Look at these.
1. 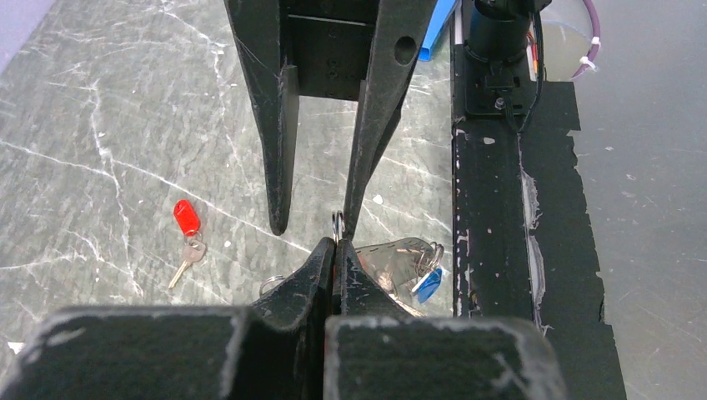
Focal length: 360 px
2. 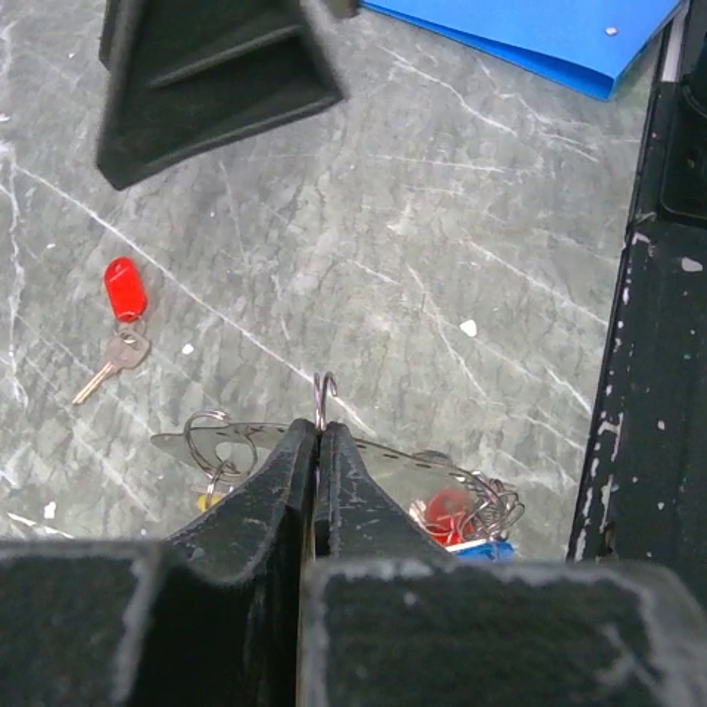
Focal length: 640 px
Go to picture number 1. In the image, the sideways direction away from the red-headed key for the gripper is right.
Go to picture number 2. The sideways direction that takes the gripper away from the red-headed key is right.
